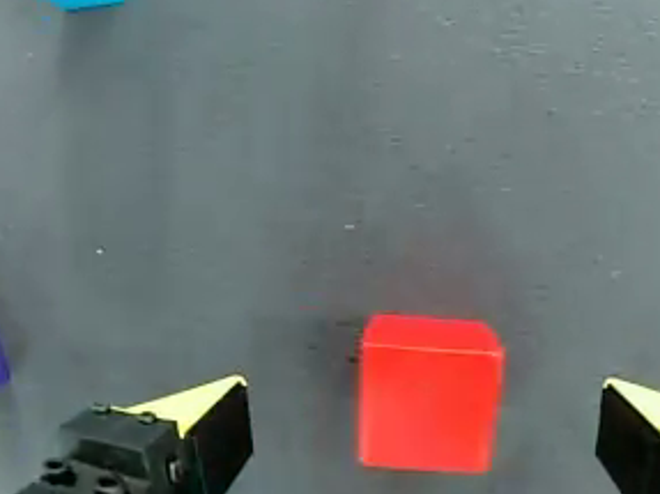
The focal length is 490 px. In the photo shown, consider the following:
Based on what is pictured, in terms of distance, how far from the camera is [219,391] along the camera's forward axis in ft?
0.338

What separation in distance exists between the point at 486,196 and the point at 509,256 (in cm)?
1.7

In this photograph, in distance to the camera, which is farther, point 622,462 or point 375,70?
point 375,70

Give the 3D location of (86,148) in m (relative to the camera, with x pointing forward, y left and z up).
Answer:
(0.145, 0.083, 0.031)

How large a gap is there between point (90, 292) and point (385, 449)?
10.7 centimetres

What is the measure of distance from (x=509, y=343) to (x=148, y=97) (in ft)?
0.424

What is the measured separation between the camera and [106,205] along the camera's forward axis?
0.145 m

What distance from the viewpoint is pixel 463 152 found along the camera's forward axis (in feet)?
0.402

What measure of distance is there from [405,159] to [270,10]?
0.198 feet

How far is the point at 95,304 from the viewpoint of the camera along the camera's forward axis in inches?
5.85

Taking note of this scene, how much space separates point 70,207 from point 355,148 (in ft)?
0.325

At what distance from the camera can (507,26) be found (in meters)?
0.117

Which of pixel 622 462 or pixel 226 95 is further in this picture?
pixel 226 95

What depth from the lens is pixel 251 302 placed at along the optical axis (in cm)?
13.7

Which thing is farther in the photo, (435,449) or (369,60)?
(369,60)

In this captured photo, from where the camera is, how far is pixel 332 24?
0.127 meters

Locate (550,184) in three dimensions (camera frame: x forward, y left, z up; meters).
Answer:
(0.119, -0.058, 0.016)

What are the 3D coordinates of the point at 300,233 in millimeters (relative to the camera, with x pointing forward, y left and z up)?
(133, 8, 4)

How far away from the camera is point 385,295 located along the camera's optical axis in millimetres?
130

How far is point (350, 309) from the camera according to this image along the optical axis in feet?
0.432

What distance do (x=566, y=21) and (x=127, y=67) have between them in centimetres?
13.6
